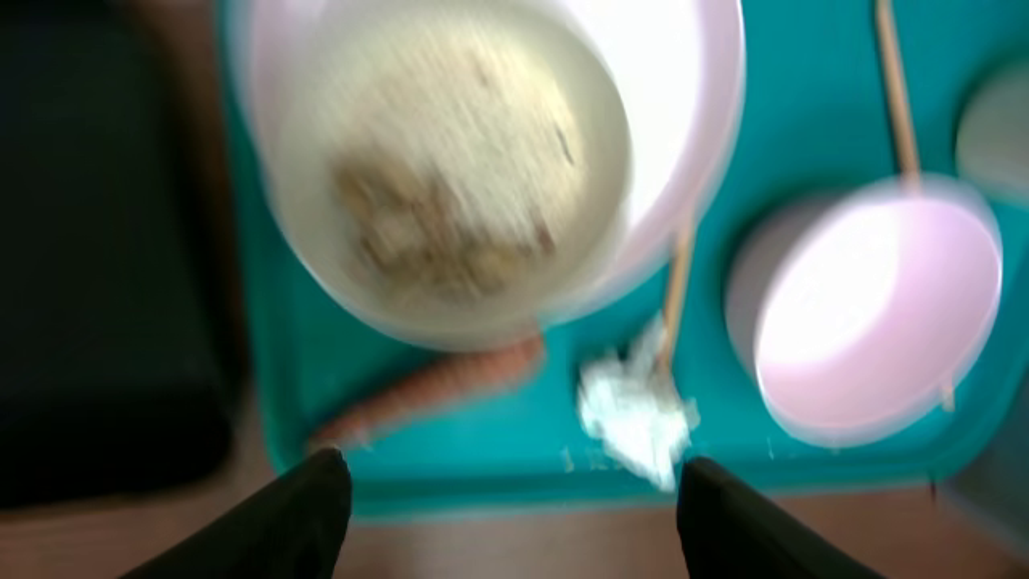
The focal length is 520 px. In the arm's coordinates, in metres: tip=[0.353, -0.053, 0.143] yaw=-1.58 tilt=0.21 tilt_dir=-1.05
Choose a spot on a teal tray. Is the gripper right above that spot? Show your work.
Teal tray: pixel (502, 452)
Where the gripper would land: (461, 274)
Gap right in the image ≈ 0.021 m
Gap up in the image ≈ -0.111 m
Image right, in the arm's axes = (cos(yaw), sin(yaw)) = (cos(-1.58), sin(-1.58)) = (-0.009, -1.000)
Image up, in the arm's axes = (-sin(yaw), cos(yaw)) = (1.000, -0.009)
Move = gap right × image right + gap up × image up = 0.021 × (-0.009, -1.000) + (-0.111) × (1.000, -0.009) = (-0.111, -0.020) m
Goal = tip + move = (0.353, -0.053) + (-0.111, -0.020) = (0.242, -0.073) m
Length of the move = √((-0.111)² + (-0.020)²) = 0.113 m
Lined up (within 0.02 m)? 0.113 ≥ 0.02, so no
